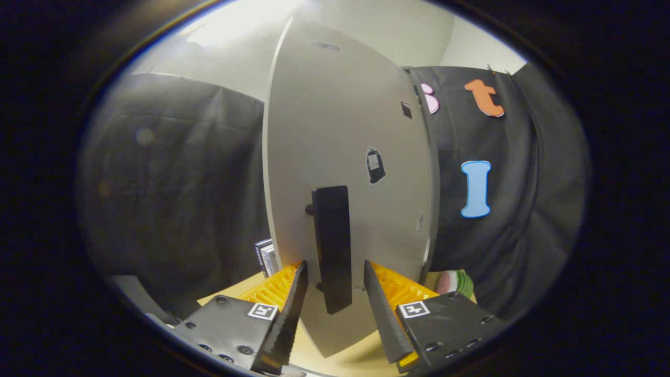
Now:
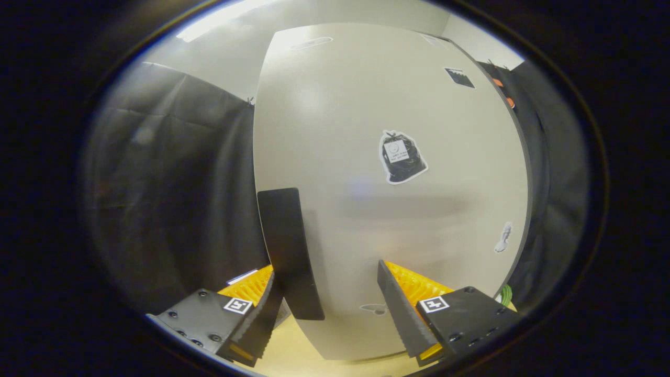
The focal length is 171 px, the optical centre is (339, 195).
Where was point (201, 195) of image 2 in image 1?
[239, 182]
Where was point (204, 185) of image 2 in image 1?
[242, 175]
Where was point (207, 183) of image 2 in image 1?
[244, 173]
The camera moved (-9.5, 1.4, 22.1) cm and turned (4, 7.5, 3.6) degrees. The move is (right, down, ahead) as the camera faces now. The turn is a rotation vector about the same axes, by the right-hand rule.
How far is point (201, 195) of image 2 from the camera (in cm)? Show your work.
Match in image 1: (239, 182)
Lens distortion: too large to triangulate
Estimated depth ≈ 52.7 cm
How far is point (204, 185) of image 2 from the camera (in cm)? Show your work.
Match in image 1: (242, 175)
Lens distortion: too large to triangulate
Estimated depth ≈ 54.1 cm
